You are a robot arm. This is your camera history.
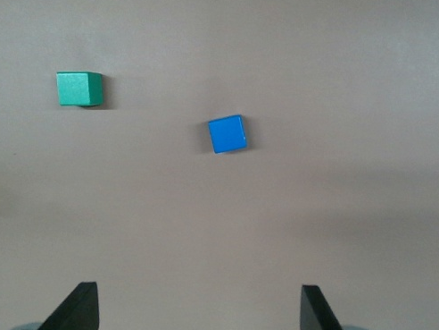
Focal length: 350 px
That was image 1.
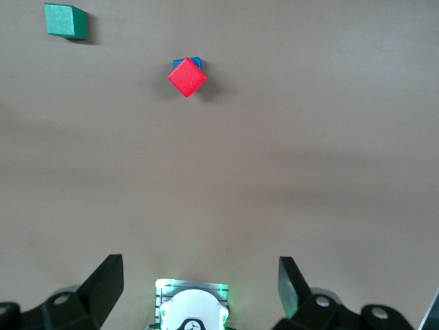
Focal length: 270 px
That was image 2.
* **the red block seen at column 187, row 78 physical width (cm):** 5
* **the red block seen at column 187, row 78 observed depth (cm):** 45
